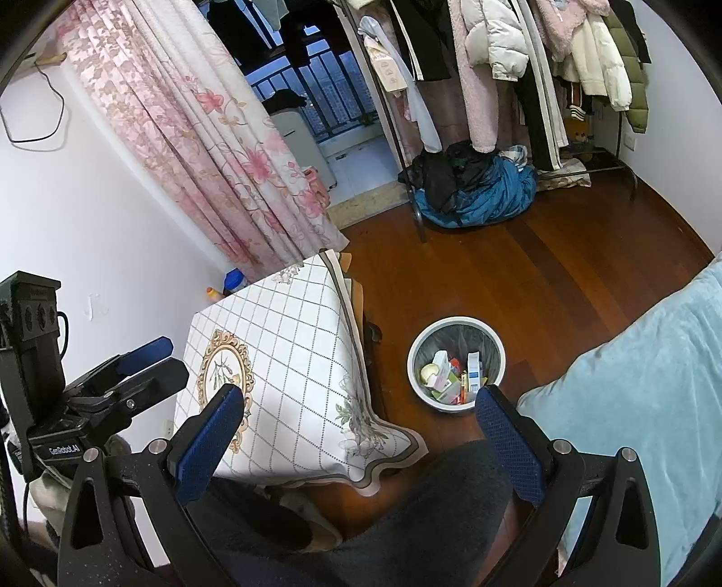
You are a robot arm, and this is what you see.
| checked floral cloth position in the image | (x=280, y=343) |
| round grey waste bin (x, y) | (x=456, y=321) |
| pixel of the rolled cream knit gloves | Not in the image. |
